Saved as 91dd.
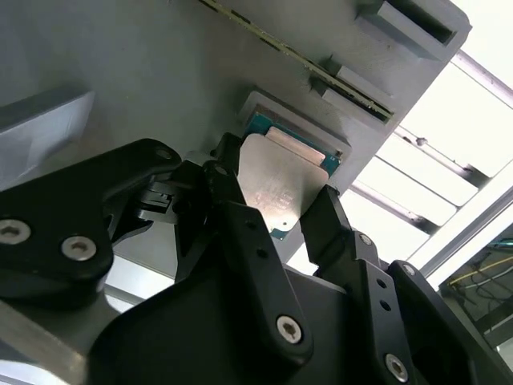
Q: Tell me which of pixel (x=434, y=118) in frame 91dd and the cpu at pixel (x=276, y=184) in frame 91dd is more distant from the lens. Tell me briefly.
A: Pixel (x=434, y=118) in frame 91dd, I'd say.
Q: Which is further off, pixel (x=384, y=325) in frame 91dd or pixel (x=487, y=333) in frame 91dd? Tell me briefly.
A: Pixel (x=487, y=333) in frame 91dd is deeper.
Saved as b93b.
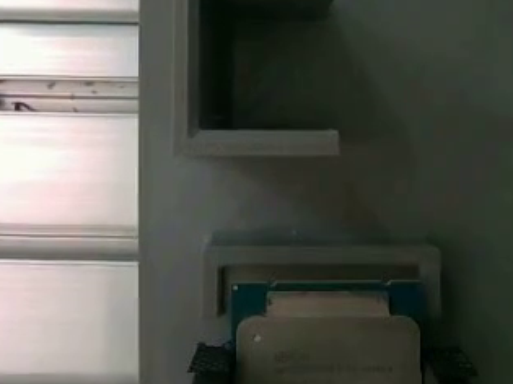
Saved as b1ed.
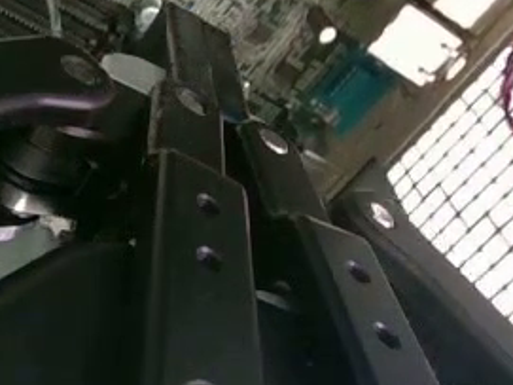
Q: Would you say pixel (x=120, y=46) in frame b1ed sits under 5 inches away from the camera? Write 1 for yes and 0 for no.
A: 0
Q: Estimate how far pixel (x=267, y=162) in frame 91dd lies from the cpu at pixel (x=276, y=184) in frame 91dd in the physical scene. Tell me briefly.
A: The distance is about 0.5 inches.
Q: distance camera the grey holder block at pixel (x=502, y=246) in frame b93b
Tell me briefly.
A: About 6.6 inches.
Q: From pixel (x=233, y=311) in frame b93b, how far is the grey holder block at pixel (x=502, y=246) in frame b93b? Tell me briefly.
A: It's about 2.9 inches.
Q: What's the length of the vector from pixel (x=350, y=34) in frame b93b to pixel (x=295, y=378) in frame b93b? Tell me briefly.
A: Just about 3.3 inches.
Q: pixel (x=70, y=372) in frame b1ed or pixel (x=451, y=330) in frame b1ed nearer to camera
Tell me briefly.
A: The nearer one is pixel (x=70, y=372) in frame b1ed.
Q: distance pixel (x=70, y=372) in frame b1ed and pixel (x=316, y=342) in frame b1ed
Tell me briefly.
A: I get 1.2 inches.
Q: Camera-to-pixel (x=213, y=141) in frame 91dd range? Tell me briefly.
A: It's 6.6 inches away.
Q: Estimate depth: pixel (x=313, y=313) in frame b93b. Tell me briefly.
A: 5.7 inches, roughly.
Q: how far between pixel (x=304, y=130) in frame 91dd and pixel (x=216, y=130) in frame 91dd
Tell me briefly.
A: Just about 1.8 inches.
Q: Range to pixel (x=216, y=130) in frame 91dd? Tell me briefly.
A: I'd say 6.5 inches.
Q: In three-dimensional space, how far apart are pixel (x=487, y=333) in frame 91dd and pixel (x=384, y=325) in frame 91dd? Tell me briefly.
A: ~54.7 inches
